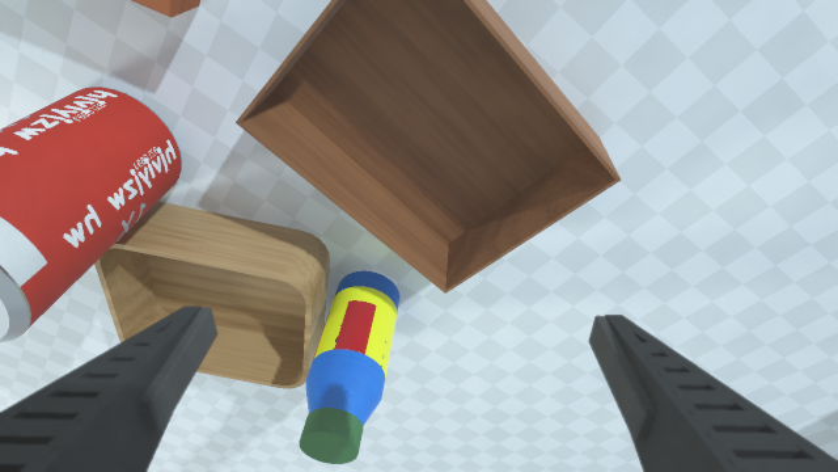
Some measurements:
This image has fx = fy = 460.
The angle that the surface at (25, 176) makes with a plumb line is 0°.
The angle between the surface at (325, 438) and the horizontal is 2°.
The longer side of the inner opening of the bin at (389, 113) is 130 millimeters.
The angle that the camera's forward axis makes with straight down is 37°.
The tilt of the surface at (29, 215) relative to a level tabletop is 90°.
